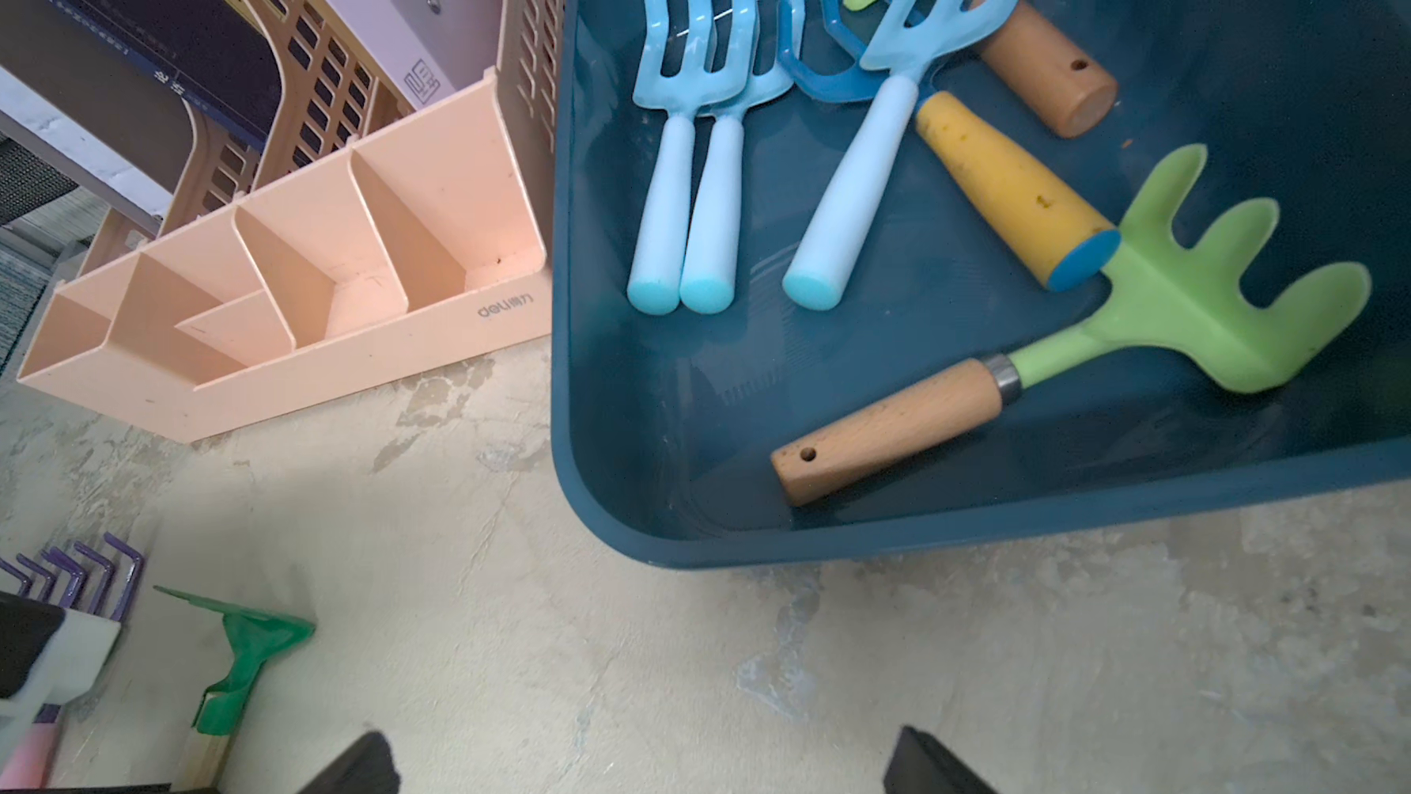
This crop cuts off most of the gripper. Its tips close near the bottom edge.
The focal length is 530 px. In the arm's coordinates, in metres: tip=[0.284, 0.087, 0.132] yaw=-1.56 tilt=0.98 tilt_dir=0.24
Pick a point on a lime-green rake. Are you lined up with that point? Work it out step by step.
Lime-green rake: pixel (1208, 304)
Spot straight below the gripper: (750, 774)
Error right in the image ~ 0.167 m
Error up in the image ~ 0.130 m
Image right, in the arm's axes = (cos(yaw), sin(yaw)) = (cos(-1.56), sin(-1.56)) = (0.011, -1.000)
Image up, in the arm's axes = (-sin(yaw), cos(yaw)) = (1.000, 0.011)
Move = error right * image right + error up * image up = 0.167 * (0.011, -1.000) + 0.130 * (1.000, 0.011) = (0.132, -0.166) m
Target = tip + move = (0.284, 0.087) + (0.132, -0.166) = (0.416, -0.079) m
Distance to move = sqrt(0.132**2 + (-0.166)**2) = 0.212 m
Lined up (within 0.02 m)? 0.212 >= 0.02, so no
